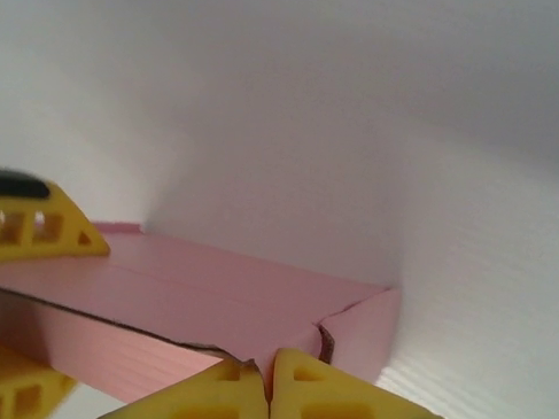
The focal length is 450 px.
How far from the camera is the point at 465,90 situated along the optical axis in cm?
18.3

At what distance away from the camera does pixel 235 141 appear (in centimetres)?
22.9

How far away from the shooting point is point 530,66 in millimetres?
173

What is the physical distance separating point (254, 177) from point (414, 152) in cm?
7.8

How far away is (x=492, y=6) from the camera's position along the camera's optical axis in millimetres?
177

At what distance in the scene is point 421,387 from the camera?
0.193m

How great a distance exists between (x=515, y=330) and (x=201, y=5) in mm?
214

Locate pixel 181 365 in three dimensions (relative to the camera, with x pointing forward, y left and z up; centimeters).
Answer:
(9.5, 2.1, -3.3)

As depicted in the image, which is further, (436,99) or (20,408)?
(436,99)

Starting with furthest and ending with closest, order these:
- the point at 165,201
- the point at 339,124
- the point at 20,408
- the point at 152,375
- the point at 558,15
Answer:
the point at 165,201 → the point at 339,124 → the point at 558,15 → the point at 20,408 → the point at 152,375

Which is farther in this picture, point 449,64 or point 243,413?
point 449,64

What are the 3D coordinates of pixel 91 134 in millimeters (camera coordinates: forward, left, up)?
(274, 117, 47)

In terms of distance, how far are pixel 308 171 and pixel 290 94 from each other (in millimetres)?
38

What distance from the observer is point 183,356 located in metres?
0.095

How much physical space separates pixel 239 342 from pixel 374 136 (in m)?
0.135

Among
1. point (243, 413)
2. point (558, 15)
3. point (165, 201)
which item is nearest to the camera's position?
point (243, 413)

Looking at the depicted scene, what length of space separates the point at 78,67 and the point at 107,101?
0.035 meters

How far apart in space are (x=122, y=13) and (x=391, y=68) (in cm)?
16.7

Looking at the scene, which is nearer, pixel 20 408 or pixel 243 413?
pixel 243 413

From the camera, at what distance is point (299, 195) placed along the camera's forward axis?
215mm

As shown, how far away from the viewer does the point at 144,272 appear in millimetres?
133

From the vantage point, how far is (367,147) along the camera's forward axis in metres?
0.201

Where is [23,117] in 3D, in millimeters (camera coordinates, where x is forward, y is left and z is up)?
(302, 178, 64)
